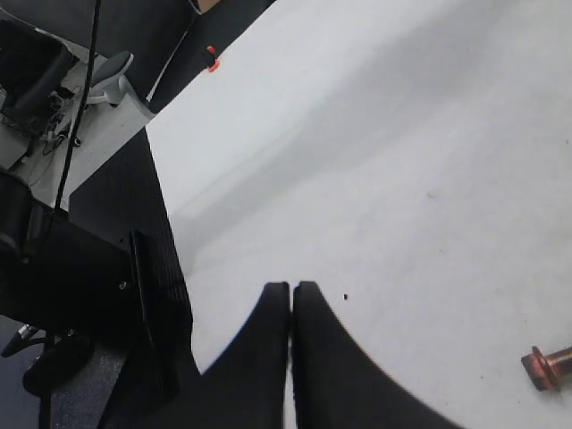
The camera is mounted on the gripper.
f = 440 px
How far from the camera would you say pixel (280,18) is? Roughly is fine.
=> approximately 52 centimetres
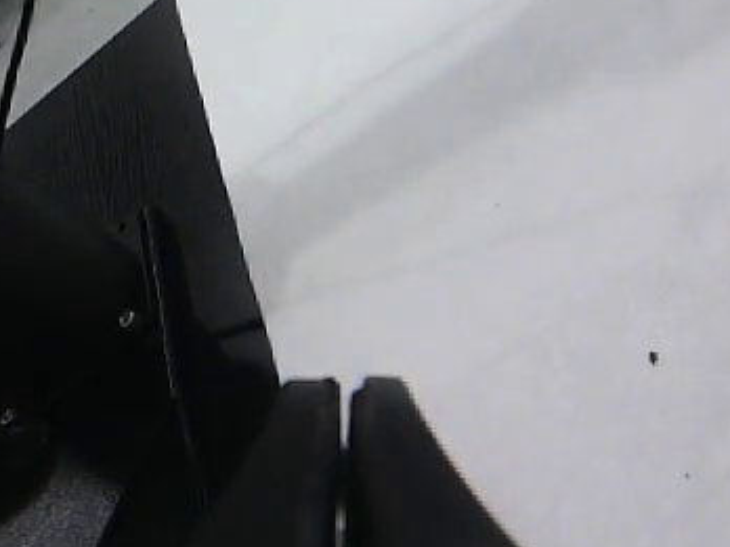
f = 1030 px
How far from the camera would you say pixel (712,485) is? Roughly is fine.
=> approximately 26 centimetres
